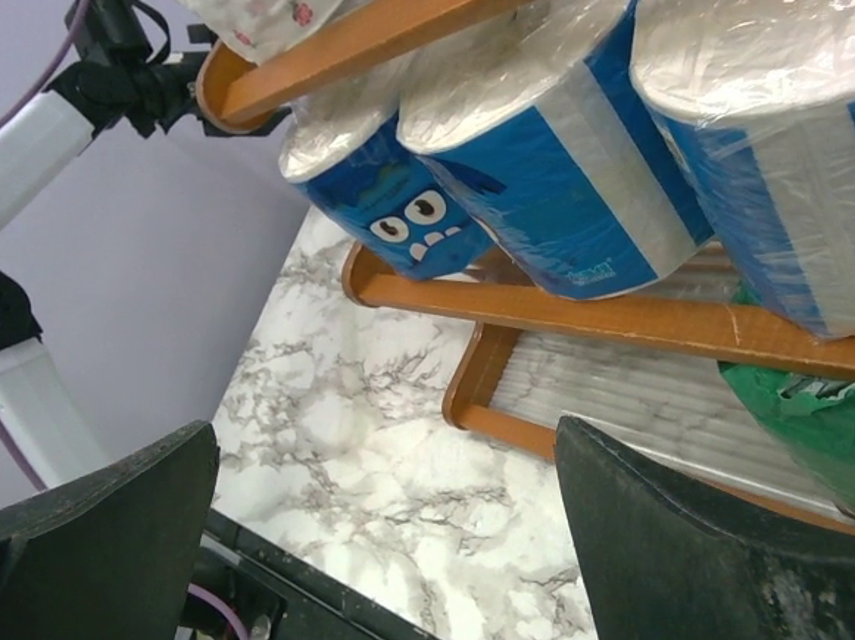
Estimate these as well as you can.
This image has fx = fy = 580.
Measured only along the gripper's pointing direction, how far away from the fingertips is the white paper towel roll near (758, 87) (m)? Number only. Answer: 0.037
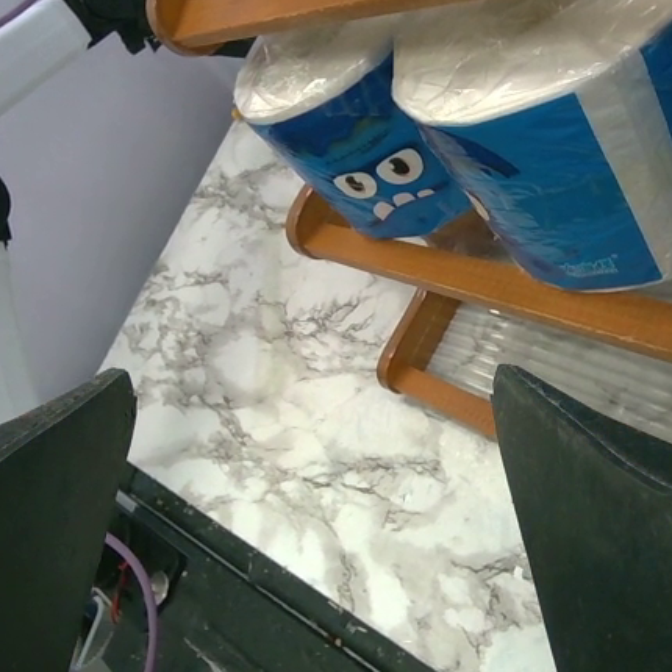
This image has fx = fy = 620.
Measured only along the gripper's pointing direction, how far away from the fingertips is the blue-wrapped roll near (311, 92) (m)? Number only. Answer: 0.149
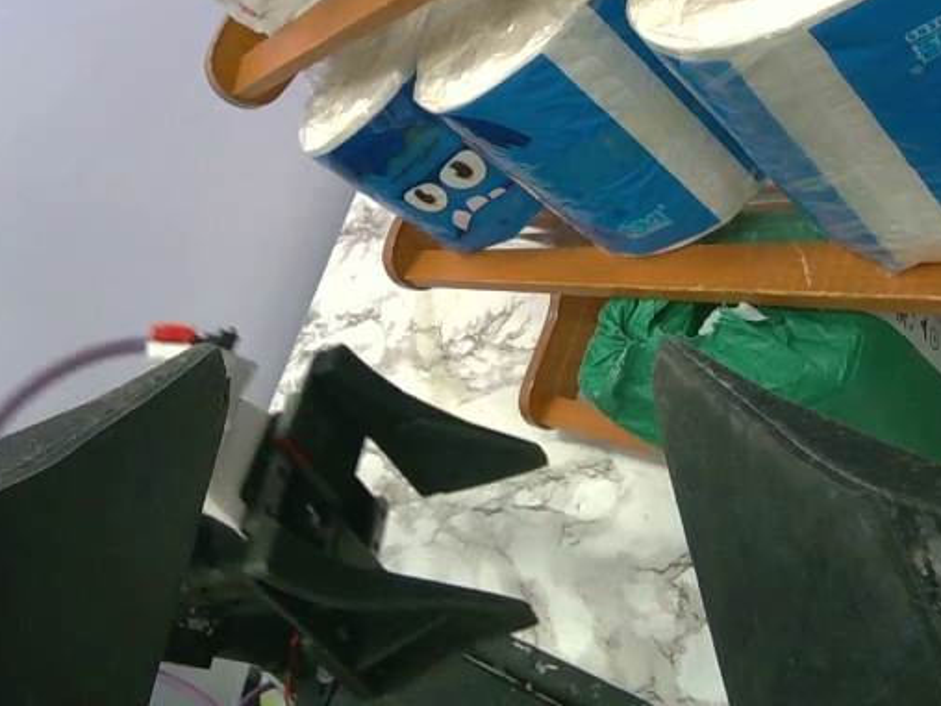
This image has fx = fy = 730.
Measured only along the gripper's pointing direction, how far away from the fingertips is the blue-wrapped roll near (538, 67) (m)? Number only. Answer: 0.104
